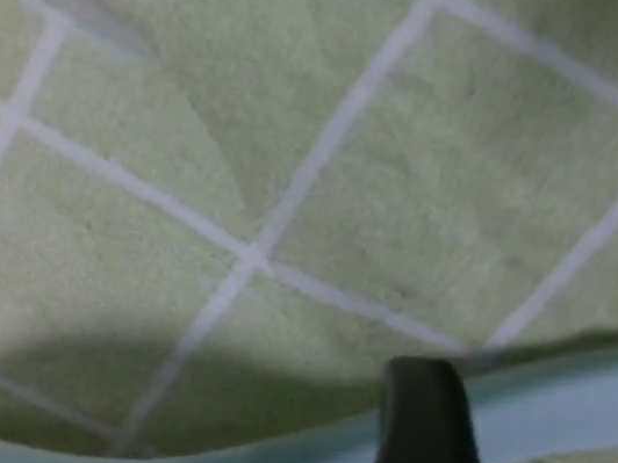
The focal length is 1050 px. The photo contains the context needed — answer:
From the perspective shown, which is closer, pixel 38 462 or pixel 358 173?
pixel 358 173

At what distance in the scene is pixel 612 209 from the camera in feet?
0.489

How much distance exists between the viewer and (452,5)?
0.442 feet

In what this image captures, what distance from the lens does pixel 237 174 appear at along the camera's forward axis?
14.9cm

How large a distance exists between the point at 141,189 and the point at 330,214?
0.091ft

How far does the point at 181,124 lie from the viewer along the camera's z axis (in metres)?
0.146

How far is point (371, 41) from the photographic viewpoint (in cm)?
13.8

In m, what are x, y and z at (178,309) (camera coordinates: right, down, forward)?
(-0.020, 0.012, 0.163)

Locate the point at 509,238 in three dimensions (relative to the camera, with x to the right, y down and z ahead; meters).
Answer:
(0.029, 0.001, 0.153)

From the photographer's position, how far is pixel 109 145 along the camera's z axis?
0.148 metres

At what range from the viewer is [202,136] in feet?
0.481

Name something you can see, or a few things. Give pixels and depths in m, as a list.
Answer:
- spoon [608,407]: 0.162 m

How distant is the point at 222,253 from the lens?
0.157 m

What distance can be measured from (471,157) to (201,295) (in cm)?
4.6

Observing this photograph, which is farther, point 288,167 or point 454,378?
point 288,167

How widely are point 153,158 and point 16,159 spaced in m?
0.020

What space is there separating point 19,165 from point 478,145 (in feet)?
0.215

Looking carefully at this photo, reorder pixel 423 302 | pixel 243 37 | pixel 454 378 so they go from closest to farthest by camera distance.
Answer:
1. pixel 454 378
2. pixel 243 37
3. pixel 423 302
